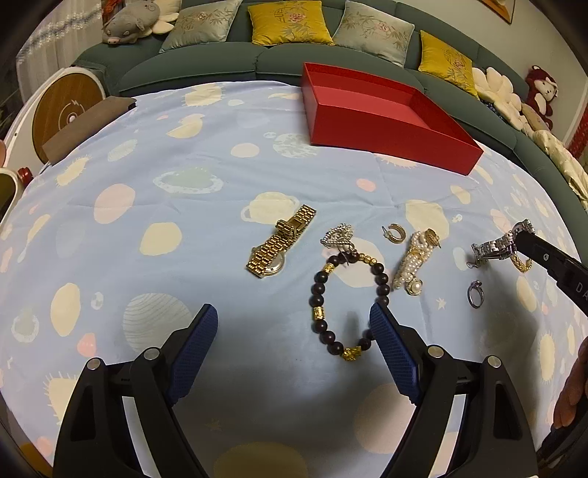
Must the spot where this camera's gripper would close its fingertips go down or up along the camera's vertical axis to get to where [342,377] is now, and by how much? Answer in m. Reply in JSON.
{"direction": "down", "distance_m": 0.039}

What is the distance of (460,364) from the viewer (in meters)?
0.06

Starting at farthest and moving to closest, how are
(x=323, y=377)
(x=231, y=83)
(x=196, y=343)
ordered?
(x=231, y=83) > (x=323, y=377) > (x=196, y=343)

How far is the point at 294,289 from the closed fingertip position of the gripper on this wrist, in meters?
0.01

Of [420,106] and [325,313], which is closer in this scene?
[325,313]

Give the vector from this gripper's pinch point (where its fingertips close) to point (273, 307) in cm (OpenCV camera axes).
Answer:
(-1.3, 0.1, 0.2)

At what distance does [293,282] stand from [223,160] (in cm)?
14.2

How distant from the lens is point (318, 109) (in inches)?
7.58

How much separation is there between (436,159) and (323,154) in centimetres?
15.2

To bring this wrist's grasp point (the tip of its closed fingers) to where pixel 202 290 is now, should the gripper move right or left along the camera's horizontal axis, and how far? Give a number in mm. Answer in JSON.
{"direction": "left", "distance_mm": 58}

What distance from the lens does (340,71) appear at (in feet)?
1.08

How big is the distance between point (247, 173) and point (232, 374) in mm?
164

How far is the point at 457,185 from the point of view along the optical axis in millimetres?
233

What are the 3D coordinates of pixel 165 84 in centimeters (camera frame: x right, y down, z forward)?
(-56.2, -70.3, 67.5)

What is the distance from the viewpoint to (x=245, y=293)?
0.444ft

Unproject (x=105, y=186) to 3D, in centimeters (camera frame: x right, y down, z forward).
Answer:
(-20.4, -6.6, 17.5)

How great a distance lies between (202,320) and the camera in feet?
0.32

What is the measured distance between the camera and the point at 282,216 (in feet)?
0.56

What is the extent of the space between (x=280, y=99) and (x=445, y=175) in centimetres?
26.3

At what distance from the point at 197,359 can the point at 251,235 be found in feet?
0.31

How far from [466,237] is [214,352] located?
0.24 m

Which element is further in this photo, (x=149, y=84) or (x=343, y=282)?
(x=149, y=84)

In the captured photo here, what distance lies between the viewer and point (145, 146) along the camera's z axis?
21.3cm

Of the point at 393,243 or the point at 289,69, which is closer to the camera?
the point at 393,243

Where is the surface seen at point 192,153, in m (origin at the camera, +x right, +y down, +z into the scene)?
(-0.109, -0.098, 0.208)

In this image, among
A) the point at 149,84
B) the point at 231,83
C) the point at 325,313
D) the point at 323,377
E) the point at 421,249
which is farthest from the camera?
the point at 149,84

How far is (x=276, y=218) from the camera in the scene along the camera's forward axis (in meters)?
0.17
